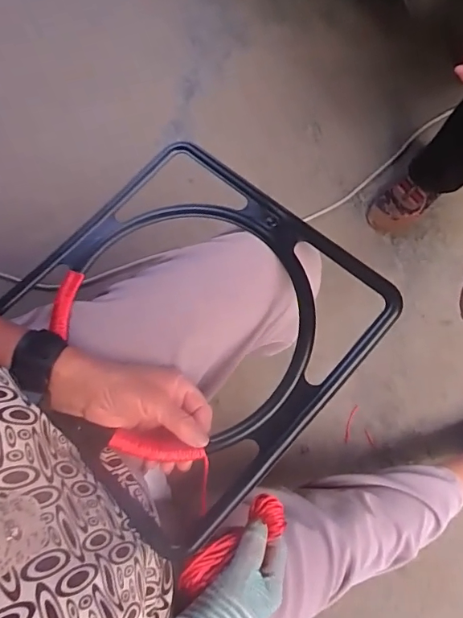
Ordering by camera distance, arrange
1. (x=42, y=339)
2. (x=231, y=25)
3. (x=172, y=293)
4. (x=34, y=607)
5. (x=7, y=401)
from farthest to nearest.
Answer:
1. (x=231, y=25)
2. (x=172, y=293)
3. (x=42, y=339)
4. (x=7, y=401)
5. (x=34, y=607)

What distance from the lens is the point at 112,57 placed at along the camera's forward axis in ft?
3.78

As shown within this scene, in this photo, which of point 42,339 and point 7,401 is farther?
point 42,339

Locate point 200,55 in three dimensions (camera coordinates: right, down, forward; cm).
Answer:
(-7.4, -61.1, 114.9)

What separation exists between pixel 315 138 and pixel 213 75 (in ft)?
1.00

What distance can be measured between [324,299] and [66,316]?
1.510ft

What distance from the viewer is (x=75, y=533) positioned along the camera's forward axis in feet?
1.09

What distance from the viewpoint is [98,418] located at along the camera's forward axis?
439 mm

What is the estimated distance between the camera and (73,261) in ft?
1.71

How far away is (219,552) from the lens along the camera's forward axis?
45.4cm

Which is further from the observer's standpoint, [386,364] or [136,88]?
[136,88]

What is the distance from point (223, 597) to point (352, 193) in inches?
33.25

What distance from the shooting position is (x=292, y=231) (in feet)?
1.62

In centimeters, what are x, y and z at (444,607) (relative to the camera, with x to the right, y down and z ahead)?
(39.0, 54.4, 82.6)

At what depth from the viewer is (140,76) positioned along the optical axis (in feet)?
3.82

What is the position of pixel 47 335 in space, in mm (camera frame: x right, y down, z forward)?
(-169, 24, 438)

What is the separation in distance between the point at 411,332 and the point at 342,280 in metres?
0.26

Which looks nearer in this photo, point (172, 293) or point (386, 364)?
point (172, 293)

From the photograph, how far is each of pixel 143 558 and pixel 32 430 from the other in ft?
0.47

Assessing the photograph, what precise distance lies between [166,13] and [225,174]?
866 mm

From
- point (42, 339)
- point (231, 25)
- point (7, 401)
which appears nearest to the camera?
point (7, 401)

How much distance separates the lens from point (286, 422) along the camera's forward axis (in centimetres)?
42.6

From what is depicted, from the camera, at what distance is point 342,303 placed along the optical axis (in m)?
0.81
